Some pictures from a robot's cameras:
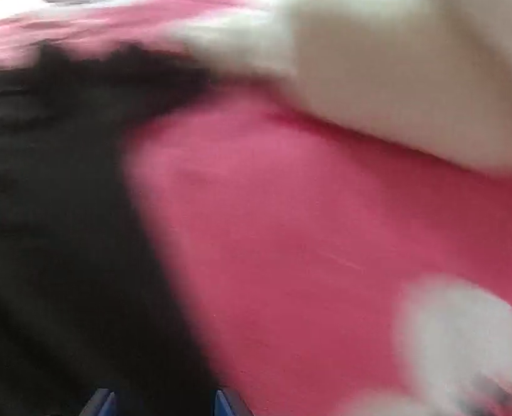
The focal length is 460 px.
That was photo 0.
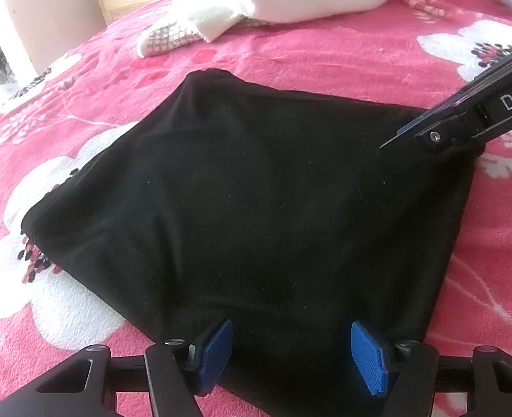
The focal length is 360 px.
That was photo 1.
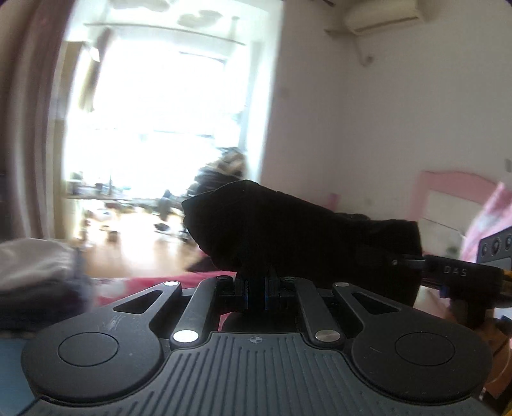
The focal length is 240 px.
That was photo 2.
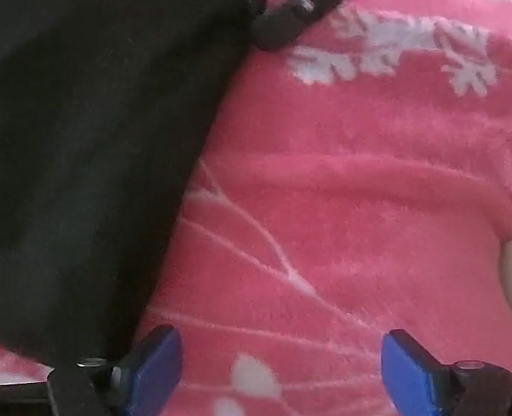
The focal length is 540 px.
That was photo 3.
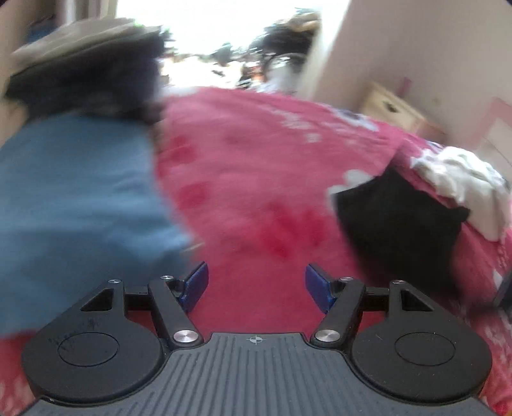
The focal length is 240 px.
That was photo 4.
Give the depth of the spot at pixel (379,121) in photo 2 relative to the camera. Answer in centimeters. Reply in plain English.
About 164.6 cm from the camera.
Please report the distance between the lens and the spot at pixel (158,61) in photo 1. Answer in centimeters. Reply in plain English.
49.3 cm or so.
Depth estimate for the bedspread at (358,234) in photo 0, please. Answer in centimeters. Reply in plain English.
About 32.6 cm from the camera.
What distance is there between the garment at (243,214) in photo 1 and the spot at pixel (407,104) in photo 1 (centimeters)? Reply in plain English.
Roughly 18.3 cm.
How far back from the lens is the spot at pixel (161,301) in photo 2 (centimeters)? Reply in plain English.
Around 7.5 cm.
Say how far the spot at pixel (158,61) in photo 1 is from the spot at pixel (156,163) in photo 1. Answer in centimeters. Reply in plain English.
Estimated: 29.7 cm.
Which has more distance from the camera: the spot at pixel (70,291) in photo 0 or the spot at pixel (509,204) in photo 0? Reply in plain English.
The spot at pixel (509,204) in photo 0 sits farther back.
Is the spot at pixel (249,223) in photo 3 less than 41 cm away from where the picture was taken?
yes
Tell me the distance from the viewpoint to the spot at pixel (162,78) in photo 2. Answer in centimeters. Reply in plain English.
About 267.8 cm from the camera.
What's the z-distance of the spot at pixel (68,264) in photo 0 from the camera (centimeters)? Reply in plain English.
It's about 29.1 cm away.
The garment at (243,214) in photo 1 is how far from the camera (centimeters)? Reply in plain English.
About 22.0 cm.
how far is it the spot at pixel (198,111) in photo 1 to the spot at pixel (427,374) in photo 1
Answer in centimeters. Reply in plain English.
Best guess: 27.2 cm.
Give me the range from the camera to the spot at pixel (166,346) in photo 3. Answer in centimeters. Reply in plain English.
That's 12.2 cm.
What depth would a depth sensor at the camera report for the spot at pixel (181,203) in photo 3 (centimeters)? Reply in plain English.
It's 20.1 cm away.
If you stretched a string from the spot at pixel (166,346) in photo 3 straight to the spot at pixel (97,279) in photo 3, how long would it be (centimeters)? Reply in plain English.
5.6 cm or so.
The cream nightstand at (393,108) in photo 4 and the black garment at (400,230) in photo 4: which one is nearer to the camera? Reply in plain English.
The black garment is closer to the camera.
